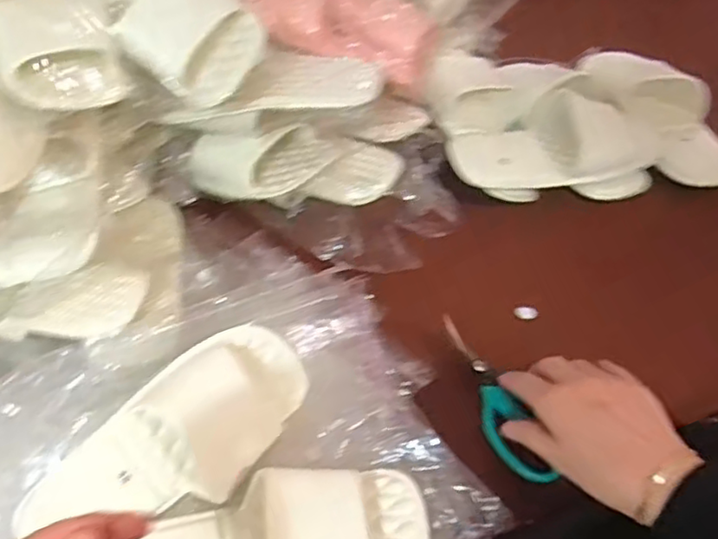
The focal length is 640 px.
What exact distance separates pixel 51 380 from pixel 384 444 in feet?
0.858

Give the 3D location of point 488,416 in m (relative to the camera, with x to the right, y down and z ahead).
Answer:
(0.101, 0.117, 0.519)

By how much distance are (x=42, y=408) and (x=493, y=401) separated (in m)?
0.352

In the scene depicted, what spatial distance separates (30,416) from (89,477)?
2.48 inches

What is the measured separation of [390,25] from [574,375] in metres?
0.414

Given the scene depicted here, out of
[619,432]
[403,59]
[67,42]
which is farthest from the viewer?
[403,59]

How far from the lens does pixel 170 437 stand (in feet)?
1.518

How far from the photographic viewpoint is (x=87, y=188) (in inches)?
21.75

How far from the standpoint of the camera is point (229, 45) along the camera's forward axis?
54.1 centimetres

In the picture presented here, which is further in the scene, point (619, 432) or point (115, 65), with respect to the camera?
point (115, 65)

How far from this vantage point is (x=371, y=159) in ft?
2.074

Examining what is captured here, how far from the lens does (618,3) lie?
106.8cm

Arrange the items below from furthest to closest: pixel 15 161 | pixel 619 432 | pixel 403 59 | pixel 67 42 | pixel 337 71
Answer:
pixel 403 59 → pixel 337 71 → pixel 67 42 → pixel 15 161 → pixel 619 432

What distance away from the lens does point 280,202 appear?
0.680 m

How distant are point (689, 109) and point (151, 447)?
66.7cm

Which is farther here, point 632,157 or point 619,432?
point 632,157

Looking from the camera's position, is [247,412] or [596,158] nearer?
[247,412]

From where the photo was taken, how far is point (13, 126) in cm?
47.3

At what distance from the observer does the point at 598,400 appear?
431 millimetres

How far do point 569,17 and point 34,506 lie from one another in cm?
103.9

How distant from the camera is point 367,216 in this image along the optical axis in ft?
2.066

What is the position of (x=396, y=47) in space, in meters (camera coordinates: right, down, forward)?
(0.037, -0.237, 0.688)

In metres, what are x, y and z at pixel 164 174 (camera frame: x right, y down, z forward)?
(-0.207, -0.101, 0.656)
